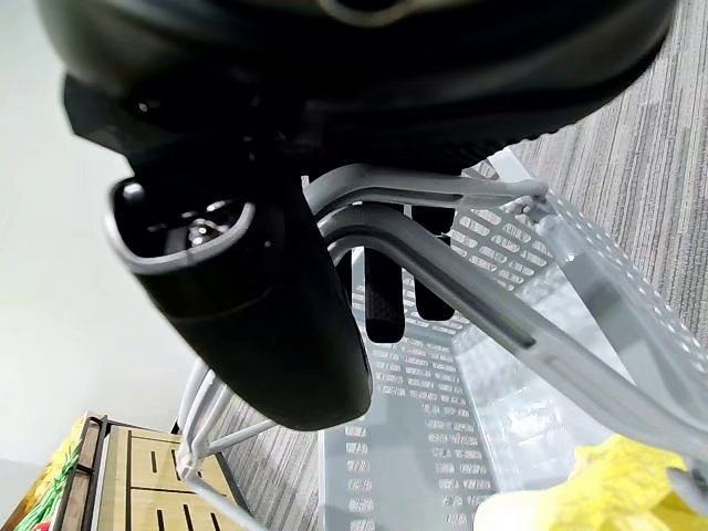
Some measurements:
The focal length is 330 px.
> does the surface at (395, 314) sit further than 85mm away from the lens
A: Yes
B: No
A
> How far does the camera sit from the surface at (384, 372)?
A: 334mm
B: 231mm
A
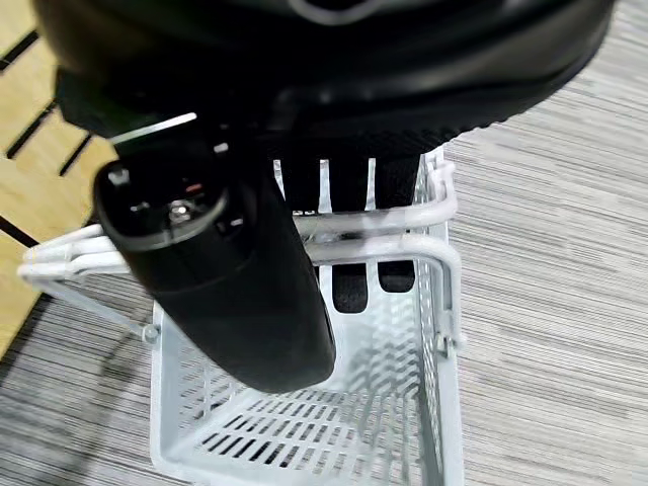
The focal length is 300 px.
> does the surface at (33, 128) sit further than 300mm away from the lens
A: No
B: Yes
B
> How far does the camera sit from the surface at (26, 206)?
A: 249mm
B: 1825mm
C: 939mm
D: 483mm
D
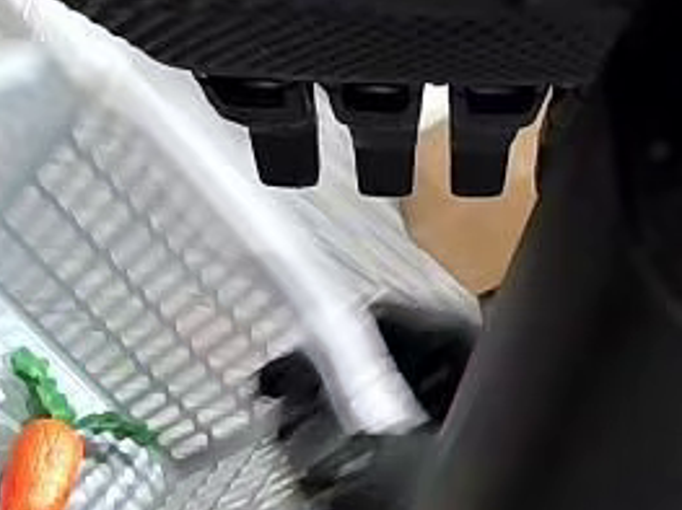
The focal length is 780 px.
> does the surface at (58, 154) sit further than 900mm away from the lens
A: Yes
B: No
B
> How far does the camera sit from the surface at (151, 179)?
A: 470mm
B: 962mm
A
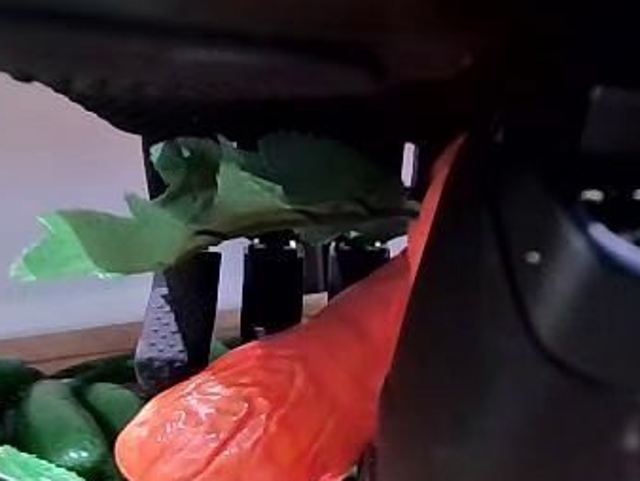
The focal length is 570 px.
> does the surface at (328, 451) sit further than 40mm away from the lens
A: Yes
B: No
A
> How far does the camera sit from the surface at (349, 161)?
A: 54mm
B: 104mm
B
